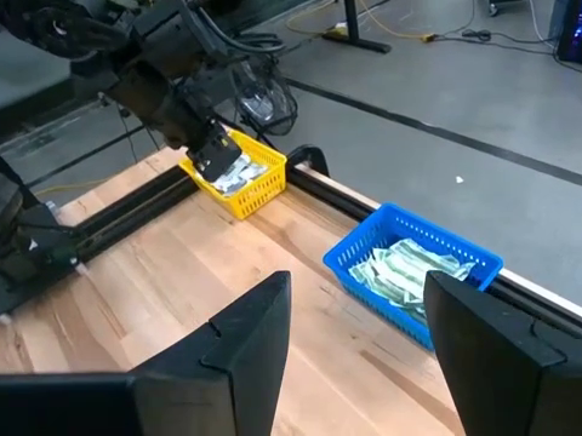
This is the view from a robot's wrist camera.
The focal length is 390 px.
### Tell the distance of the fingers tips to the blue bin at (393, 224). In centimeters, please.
37.1

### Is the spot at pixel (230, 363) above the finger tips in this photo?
no

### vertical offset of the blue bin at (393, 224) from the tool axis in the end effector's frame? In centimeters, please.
down: 11.7

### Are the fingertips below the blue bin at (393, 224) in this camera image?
yes

